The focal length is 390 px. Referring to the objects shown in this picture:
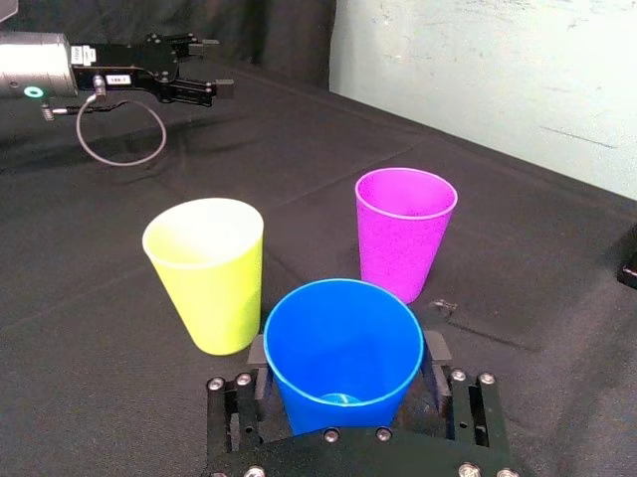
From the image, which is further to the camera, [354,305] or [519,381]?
[519,381]

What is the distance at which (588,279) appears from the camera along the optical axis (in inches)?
11.93

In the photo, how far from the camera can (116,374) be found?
23.3 centimetres

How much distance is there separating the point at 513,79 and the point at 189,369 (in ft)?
2.360

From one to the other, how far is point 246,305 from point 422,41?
0.777 m

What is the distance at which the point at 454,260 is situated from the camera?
32.0 centimetres

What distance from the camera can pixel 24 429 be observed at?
20.6 centimetres

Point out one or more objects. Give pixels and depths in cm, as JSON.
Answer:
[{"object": "blue cup", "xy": [344, 347], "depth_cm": 19.5}, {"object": "yellow-green cup", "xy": [205, 273], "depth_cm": 19.2}, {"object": "purple cup", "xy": [402, 233], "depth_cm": 22.8}]

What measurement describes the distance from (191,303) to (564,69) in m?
0.690

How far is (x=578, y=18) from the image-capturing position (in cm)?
58.3

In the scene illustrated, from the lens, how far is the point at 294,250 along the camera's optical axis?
1.077ft

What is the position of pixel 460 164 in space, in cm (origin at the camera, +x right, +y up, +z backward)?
(16.1, 9.4, -45.8)

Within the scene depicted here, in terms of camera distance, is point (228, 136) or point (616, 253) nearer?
point (616, 253)

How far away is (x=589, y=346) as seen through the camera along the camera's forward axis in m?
0.253

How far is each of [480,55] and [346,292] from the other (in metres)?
0.711

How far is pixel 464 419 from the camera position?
141mm

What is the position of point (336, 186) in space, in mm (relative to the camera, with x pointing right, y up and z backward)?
(15, 62, -416)

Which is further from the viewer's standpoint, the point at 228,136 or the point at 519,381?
the point at 228,136
